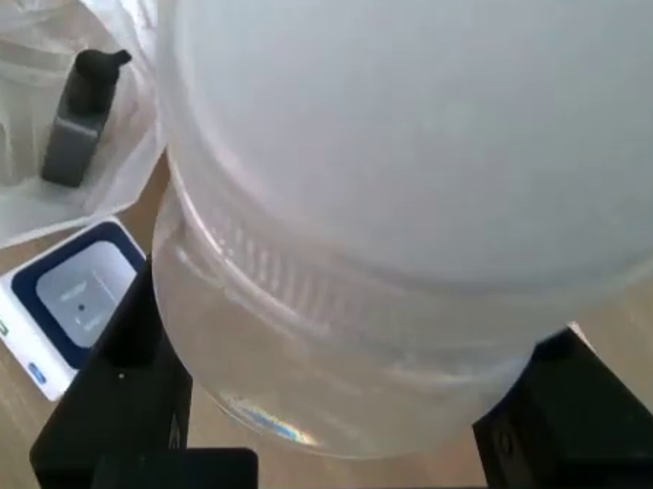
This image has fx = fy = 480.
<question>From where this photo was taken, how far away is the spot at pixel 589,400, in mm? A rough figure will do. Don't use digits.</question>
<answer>Seventy-six millimetres.</answer>
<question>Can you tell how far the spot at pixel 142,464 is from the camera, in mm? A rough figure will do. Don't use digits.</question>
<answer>Sixty millimetres.</answer>
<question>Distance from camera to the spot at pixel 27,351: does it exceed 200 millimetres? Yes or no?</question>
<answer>Yes.</answer>
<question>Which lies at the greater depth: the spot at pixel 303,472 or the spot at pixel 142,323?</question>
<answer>The spot at pixel 303,472.</answer>
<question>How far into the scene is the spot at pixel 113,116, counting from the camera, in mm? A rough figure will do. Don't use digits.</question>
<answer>Three hundred seventy millimetres.</answer>
